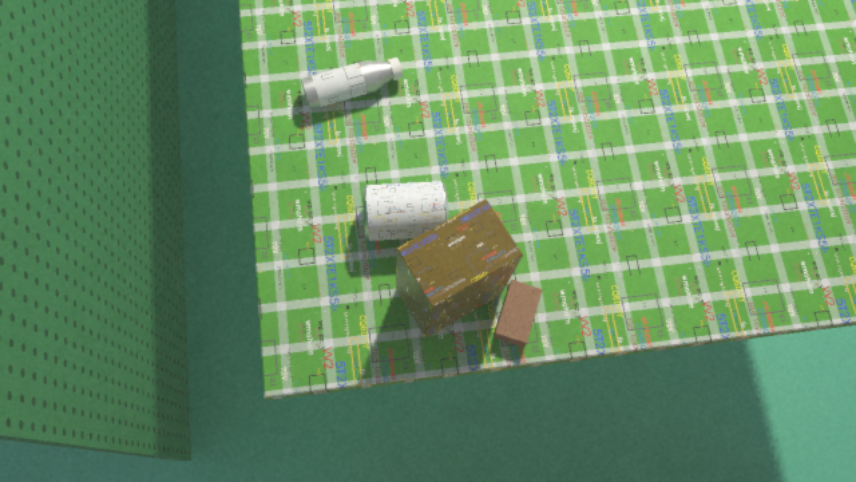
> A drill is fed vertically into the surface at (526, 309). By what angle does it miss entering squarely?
Around 0°
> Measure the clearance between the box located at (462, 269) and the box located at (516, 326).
Around 6 millimeters
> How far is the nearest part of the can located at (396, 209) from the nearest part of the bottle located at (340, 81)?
Around 146 millimeters
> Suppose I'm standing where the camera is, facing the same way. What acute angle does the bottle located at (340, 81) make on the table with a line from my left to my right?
Around 19°
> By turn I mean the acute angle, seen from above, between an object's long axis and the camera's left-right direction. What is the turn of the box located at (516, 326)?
Around 72°
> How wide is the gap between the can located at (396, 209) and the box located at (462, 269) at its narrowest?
Around 22 millimeters
